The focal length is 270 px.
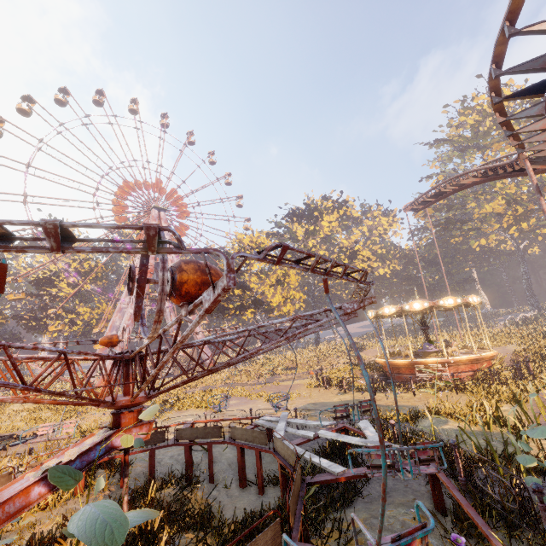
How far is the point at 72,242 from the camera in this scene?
171 cm

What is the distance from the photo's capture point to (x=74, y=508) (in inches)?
260

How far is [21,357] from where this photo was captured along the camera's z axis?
412 cm

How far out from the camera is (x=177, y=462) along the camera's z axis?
9133 millimetres

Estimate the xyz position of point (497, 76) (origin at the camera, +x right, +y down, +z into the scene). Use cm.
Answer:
(560, -490, 680)

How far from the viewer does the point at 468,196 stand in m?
45.7

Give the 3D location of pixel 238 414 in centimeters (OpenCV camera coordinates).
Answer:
(-184, 752, 1455)

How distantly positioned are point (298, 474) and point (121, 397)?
3.65 metres

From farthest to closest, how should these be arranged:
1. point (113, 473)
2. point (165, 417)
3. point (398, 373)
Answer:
1. point (398, 373)
2. point (165, 417)
3. point (113, 473)

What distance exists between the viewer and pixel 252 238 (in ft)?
124

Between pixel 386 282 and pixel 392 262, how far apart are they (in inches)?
391

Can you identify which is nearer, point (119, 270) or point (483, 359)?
point (483, 359)

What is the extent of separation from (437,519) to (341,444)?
4015mm

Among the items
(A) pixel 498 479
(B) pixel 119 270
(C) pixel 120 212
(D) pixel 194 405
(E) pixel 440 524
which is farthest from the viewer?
(B) pixel 119 270

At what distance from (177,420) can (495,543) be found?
14.1m

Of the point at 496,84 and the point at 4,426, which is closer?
the point at 496,84

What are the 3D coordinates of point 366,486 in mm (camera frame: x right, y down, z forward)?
(2239, 5122, 6543)

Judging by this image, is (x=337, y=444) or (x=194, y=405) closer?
(x=337, y=444)

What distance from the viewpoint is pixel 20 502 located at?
392 centimetres

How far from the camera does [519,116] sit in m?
7.97

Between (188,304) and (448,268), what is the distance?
66878 mm

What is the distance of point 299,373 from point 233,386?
29.2 ft

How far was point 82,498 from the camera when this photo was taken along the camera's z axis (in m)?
6.96
